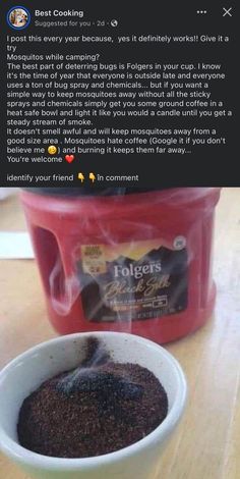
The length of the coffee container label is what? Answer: 3.5 inches
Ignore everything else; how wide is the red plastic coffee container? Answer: 5.8 inches
